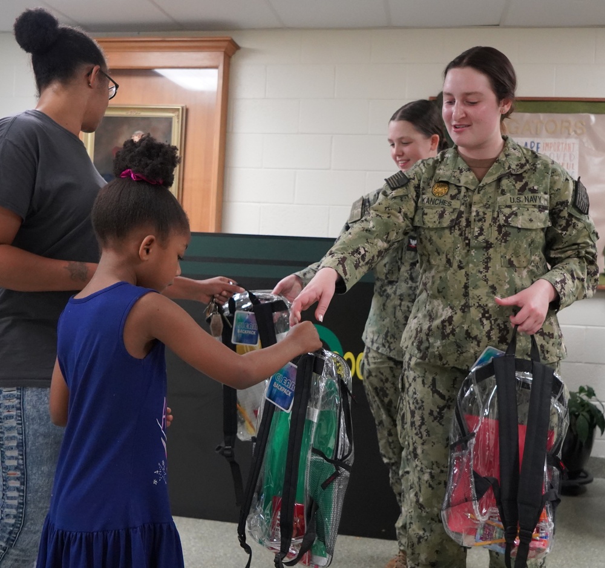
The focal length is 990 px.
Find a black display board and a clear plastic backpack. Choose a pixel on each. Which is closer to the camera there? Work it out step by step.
Black display board: at (205, 395), depth ≈ 289.5 cm
Clear plastic backpack: at (246, 337), depth ≈ 213.6 cm
Comparison: 213.6 < 289.5
Closer: clear plastic backpack
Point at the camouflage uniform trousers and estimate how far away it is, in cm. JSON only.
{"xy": [386, 420], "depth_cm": 254.4}
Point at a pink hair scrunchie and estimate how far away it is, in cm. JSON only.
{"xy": [140, 177], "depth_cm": 177.9}
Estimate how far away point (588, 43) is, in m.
3.713
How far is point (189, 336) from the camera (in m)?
1.716
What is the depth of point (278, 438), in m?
1.959
